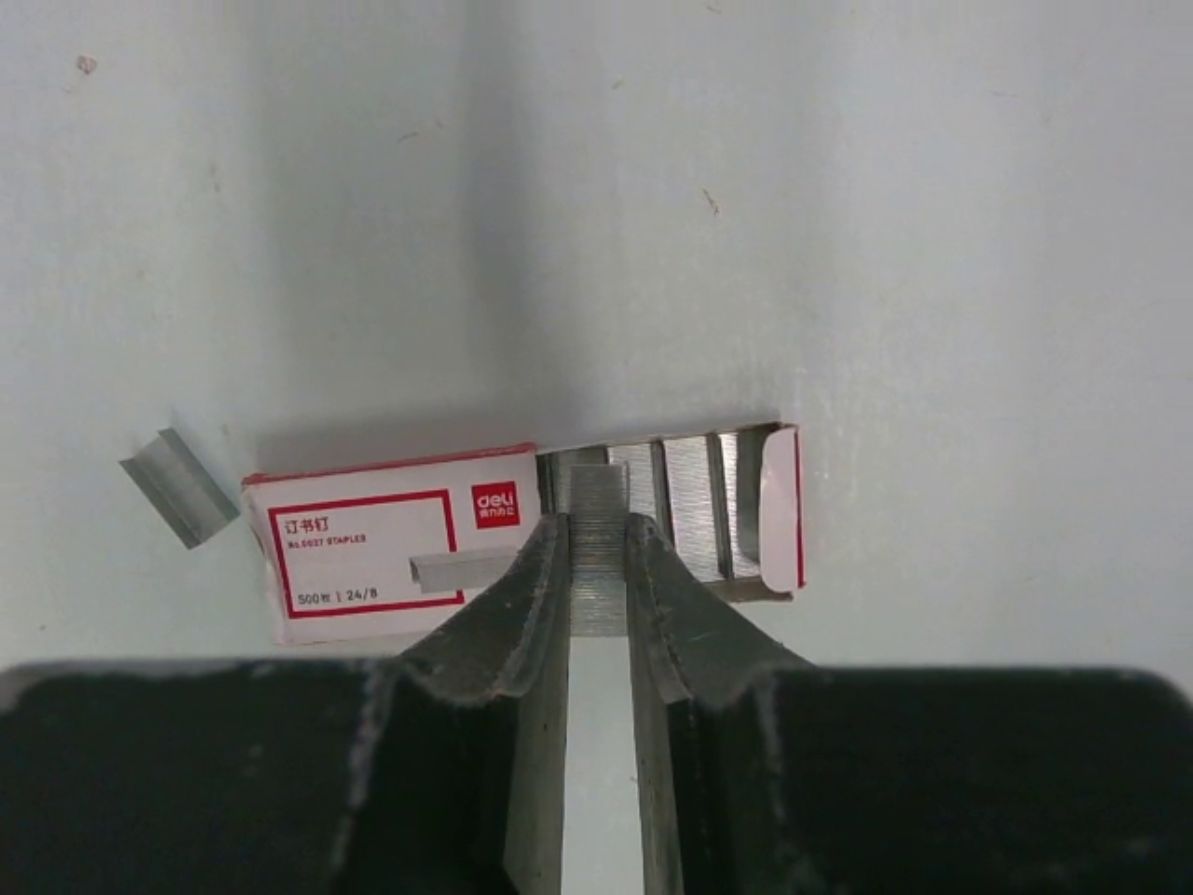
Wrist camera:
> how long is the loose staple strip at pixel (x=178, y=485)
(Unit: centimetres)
Estimated 2.7 centimetres.
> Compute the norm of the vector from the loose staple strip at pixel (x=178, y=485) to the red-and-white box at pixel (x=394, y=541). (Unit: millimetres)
About 59 millimetres apart.
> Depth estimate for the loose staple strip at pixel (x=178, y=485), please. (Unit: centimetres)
Roughly 17.8 centimetres from the viewpoint.
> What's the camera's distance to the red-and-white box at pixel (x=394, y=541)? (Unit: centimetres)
Looks like 16.9 centimetres.
